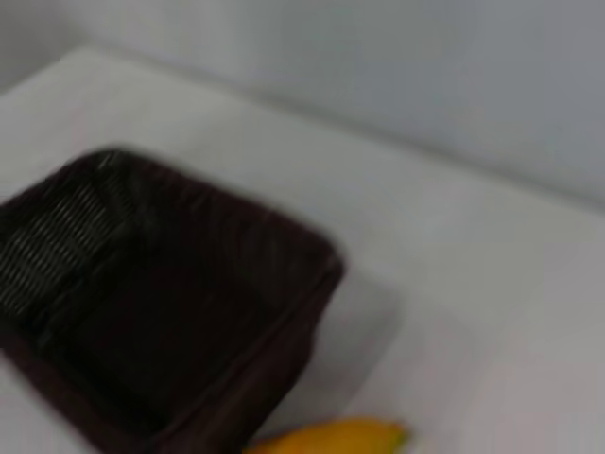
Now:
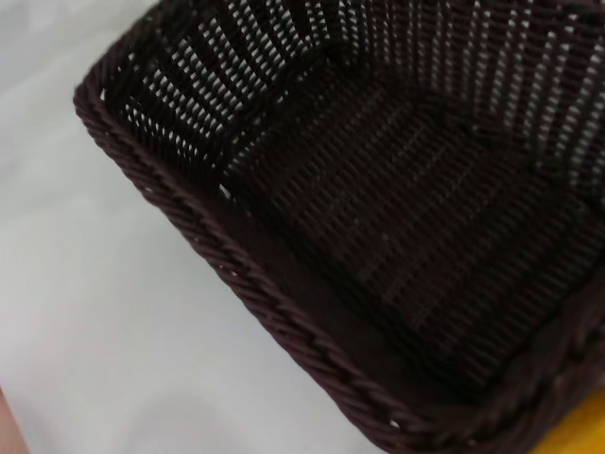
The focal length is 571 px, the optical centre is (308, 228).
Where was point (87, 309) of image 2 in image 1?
out of view
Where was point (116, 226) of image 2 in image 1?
out of view
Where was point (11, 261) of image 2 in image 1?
out of view
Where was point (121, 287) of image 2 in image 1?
out of view
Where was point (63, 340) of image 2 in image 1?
out of view
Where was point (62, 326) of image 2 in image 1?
out of view
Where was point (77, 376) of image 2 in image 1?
out of view
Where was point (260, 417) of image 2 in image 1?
out of view
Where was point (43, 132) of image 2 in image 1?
out of view
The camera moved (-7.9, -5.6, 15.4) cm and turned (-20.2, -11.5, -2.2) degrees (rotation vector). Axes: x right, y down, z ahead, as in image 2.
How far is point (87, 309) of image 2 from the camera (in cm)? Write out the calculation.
Match in image 1: out of view, so can't triangulate
Depth by eye ≈ 40.3 cm
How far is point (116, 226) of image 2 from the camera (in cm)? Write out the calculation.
Match in image 1: out of view, so can't triangulate
Depth by eye ≈ 42.7 cm
